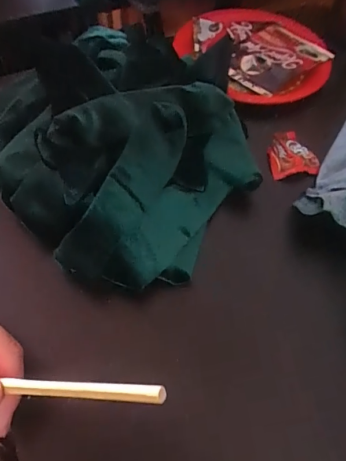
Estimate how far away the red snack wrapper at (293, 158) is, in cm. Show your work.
Endpoints: (268, 159), (318, 159)
Actual size ≈ 4.4 cm
Size in pixels = 318 - 268 = 50 px
Focal length ≈ 370 px
Distance from the camera = focal length · actual size / size in pixels = 370 · 4.4 / 50 = 32.6 cm
